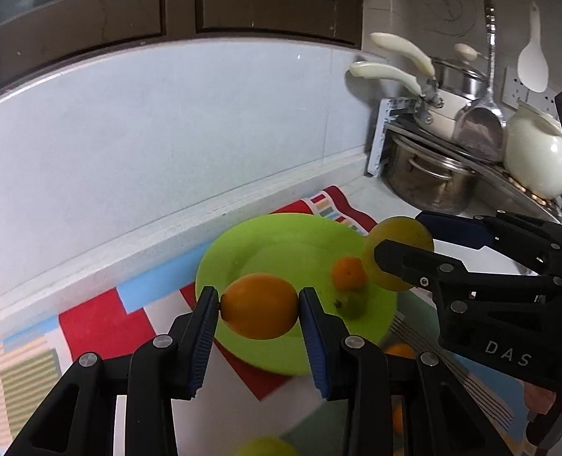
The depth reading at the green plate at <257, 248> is 0.317 meters.
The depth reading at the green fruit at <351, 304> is 0.242 meters.
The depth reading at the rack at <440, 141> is 0.361 meters.
